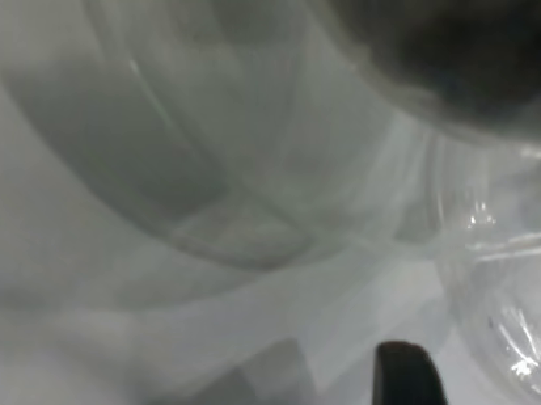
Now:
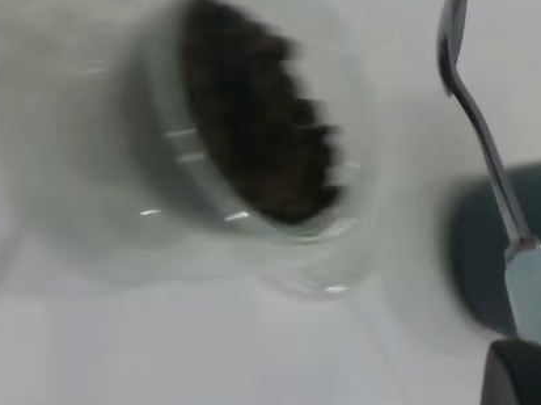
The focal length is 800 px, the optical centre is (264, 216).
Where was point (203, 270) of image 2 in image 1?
[374, 194]
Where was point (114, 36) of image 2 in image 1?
out of view
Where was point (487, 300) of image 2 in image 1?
out of view
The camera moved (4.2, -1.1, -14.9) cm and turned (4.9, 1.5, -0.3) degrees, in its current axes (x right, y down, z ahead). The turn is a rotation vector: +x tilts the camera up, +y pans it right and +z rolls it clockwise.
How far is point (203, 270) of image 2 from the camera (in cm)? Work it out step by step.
Same point in image 1: (374, 194)
Lens distortion: small
Corrected for the turn = (374, 194) rotated by (-4.9, -1.5, 0.3) degrees = (353, 263)
Disparity in x = 353 − 203 = 150 px
Pixels from centre = 353 − 264 = 89 px
Depth = (focal length × move right − pixels from centre × move ahead) / disparity = (800 × 4.2 − 89 × (-14.9)) / 150 = (3360 − (-1326.1)) / 150 = 4686.1 / 150 = 31.2 cm
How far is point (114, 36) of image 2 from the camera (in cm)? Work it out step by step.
Same point in image 1: out of view, so can't triangulate
Estimated depth ≈ 30.7 cm
